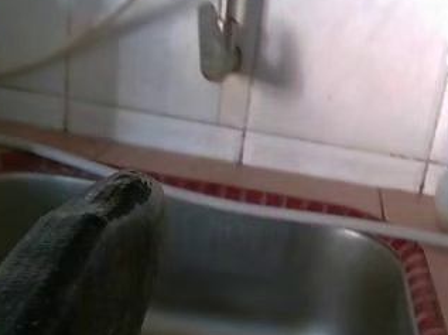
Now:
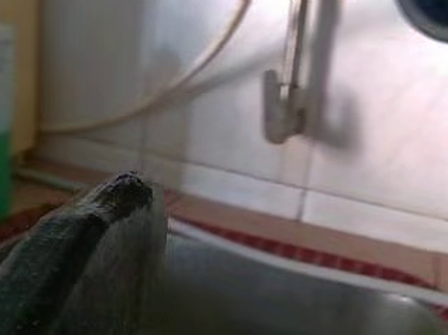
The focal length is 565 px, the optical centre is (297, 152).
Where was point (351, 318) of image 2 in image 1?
[300, 256]
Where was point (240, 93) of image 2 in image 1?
[173, 30]
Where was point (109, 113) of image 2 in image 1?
[26, 57]
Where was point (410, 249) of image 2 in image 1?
[353, 185]
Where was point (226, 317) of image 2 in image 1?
[171, 264]
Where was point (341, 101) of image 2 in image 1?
[279, 36]
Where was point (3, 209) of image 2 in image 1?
out of view
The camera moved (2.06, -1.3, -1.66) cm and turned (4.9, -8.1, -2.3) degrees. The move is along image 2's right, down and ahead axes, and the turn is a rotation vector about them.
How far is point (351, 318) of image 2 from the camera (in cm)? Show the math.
Same point in image 1: (300, 256)
Lens distortion: small
Corrected for the turn = (300, 256) rotated by (-4.9, 8.1, 2.3) degrees = (376, 310)
Disparity in x = 376 − 351 = 25 px
Pixels from centre = 376 − 297 = 79 px
Depth = (focal length × move right − pixels from centre × move ahead) / disparity = (565 × 2.06 − 79 × (-1.66)) / 25 = (1163.9 − (-131.14)) / 25 = 1295.04 / 25 = 51.8 cm
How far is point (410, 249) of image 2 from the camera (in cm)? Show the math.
Same point in image 1: (353, 185)
Lens distortion: small
Corrected for the turn = (353, 185) rotated by (-4.9, 8.1, 2.3) degrees = (434, 239)
Disparity in x = 434 − 410 = 24 px
Pixels from centre = 434 − 297 = 137 px
Depth = (focal length × move right − pixels from centre × move ahead) / disparity = (565 × 2.06 − 137 × (-1.66)) / 24 = (1163.9 − (-227.42)) / 24 = 1391.32 / 24 = 58.0 cm
